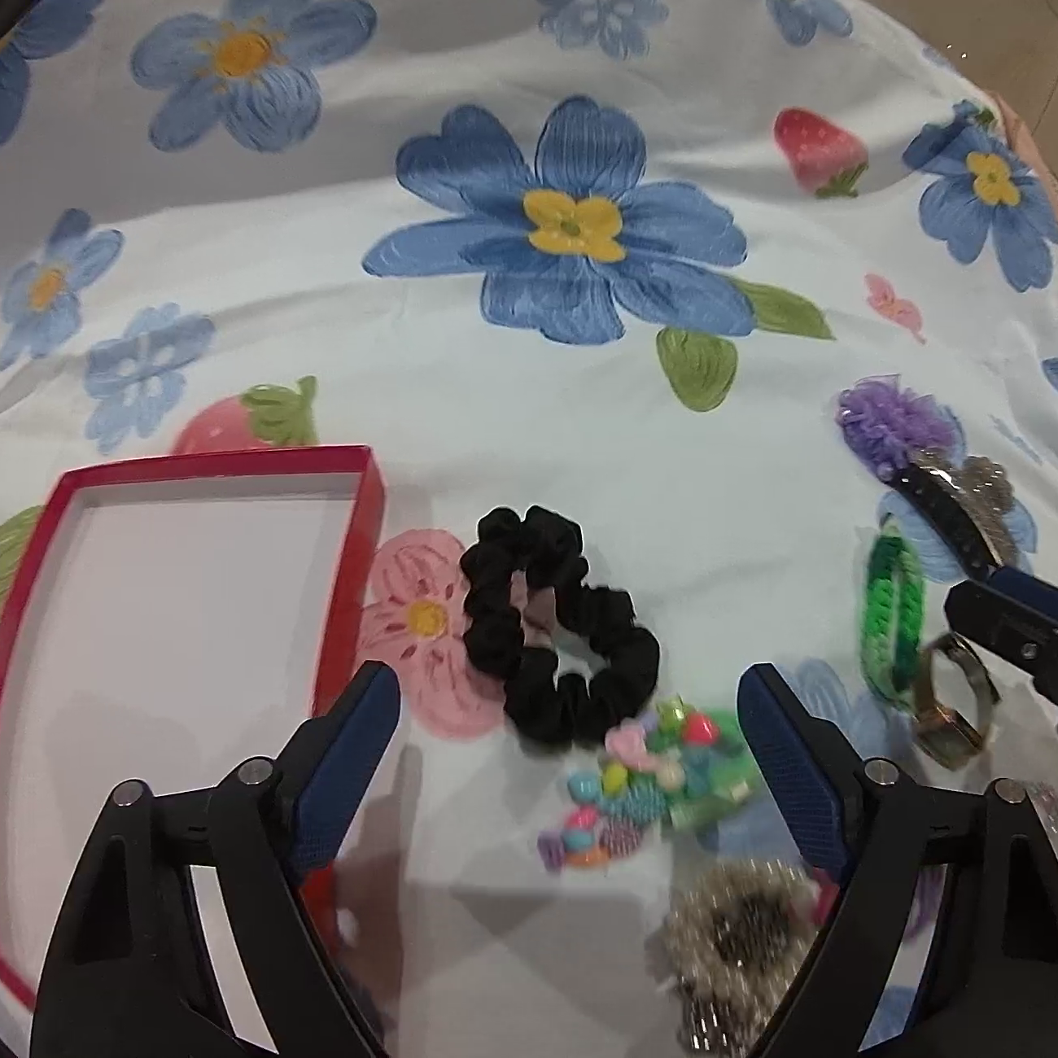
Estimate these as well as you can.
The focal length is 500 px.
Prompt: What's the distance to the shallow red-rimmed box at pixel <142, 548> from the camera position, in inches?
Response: Approx. 7.0 in.

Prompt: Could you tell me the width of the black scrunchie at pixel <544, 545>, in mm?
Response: Approx. 50 mm.

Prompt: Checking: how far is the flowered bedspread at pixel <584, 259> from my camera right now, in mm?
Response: Approx. 303 mm.

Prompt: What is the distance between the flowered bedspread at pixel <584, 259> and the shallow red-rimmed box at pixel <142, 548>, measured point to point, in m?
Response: Approx. 0.316 m.

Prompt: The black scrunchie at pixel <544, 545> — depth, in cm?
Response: Approx. 17.2 cm.

